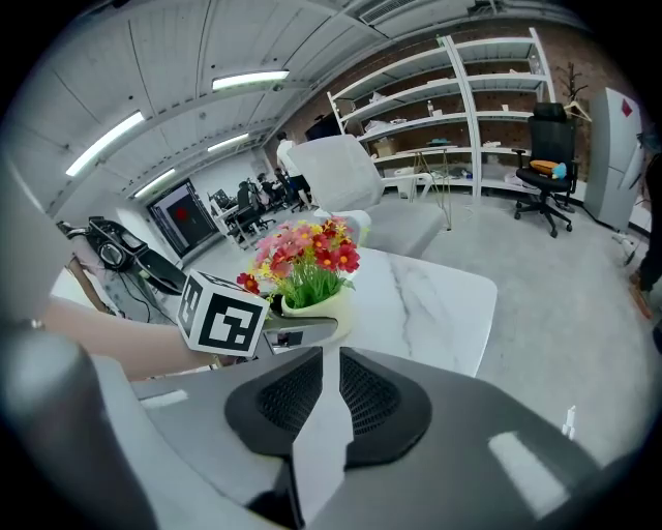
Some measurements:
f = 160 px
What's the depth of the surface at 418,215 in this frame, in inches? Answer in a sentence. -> From where the picture was taken, the surface at 418,215 is about 25.3in away.
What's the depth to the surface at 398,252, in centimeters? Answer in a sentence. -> The estimated depth of the surface at 398,252 from the camera is 50.7cm.
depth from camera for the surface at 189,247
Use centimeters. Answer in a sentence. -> From where the picture was taken, the surface at 189,247 is about 473.1cm away.
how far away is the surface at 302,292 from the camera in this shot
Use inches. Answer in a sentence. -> The surface at 302,292 has a depth from the camera of 8.9in.
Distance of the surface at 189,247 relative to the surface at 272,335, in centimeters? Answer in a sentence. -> The 3D distance between the surface at 272,335 and the surface at 189,247 comes to 707.3cm.
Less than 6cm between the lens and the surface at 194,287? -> No
